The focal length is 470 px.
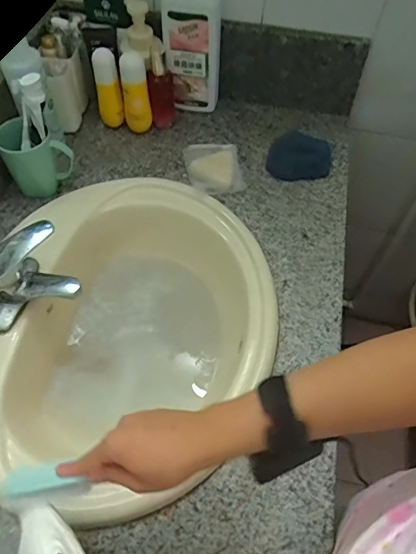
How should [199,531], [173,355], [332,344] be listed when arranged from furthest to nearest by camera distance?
[173,355] > [332,344] > [199,531]

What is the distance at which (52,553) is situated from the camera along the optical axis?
0.43 meters

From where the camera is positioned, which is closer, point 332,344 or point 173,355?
point 332,344

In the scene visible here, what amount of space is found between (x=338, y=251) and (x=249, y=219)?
15.3 cm

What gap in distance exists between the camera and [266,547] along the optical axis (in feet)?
1.77

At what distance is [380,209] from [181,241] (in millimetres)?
595

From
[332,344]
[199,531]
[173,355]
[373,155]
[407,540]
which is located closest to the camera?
[407,540]

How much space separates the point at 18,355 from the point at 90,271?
184mm

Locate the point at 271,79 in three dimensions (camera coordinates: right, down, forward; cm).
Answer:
(12.1, -37.5, 89.2)

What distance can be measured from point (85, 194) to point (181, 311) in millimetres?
252

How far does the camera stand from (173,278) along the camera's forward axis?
78.4cm

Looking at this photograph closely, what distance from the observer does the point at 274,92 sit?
0.91 metres

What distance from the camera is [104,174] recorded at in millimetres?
837

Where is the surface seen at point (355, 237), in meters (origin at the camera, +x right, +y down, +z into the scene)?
(0.397, -0.107, 1.265)

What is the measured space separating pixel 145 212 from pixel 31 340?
0.27m

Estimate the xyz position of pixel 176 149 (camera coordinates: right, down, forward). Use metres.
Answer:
(-0.059, -0.237, 0.877)

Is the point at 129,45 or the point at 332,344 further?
the point at 129,45

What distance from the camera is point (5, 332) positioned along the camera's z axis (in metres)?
0.66

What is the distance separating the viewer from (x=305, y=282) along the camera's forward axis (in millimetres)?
725

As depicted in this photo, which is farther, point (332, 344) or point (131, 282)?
point (131, 282)

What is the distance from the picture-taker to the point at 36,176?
2.529 ft

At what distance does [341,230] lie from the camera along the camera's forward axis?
769 mm

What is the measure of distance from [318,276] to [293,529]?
0.35 m
